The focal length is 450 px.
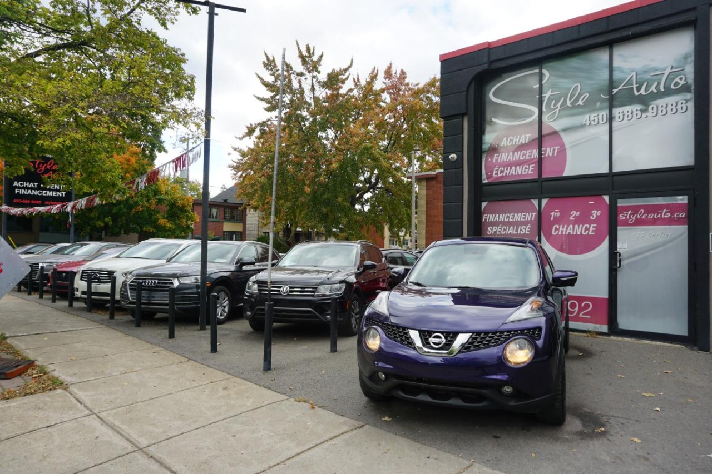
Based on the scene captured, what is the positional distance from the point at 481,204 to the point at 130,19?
8.74m

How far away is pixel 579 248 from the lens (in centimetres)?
843

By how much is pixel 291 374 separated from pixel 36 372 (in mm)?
3055

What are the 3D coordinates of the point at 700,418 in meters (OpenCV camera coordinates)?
(3.23, 1.70, 4.27)

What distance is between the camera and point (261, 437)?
3.77 metres

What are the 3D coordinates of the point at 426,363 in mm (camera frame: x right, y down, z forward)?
(556, 991, 3564)

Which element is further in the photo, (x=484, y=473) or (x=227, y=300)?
(x=227, y=300)

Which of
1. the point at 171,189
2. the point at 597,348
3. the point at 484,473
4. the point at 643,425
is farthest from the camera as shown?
the point at 171,189

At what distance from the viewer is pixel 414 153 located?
23.6 meters

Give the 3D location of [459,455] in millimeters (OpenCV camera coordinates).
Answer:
(784, 1666, 3453)

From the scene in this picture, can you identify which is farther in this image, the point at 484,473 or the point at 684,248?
the point at 684,248

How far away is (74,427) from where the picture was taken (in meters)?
3.97

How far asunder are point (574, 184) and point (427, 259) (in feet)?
15.0

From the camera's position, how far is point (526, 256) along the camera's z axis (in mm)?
5145

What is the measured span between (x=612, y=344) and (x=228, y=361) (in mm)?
6003

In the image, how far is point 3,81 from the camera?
7.60 metres

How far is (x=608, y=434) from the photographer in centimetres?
386

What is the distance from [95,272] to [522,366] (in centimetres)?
1005

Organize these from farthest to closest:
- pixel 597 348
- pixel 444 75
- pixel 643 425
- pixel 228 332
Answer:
pixel 444 75 > pixel 228 332 > pixel 597 348 > pixel 643 425

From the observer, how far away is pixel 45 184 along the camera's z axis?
11.3 meters

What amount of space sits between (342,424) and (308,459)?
0.68 metres

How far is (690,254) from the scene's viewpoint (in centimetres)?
717

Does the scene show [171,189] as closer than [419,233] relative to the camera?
No
